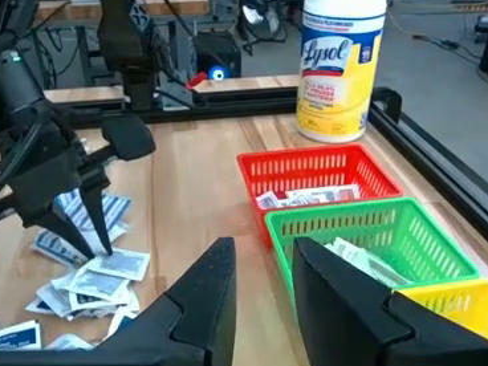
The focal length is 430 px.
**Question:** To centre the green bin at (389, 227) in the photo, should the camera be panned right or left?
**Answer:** Right.

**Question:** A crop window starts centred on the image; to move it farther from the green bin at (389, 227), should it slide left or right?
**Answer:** Left.

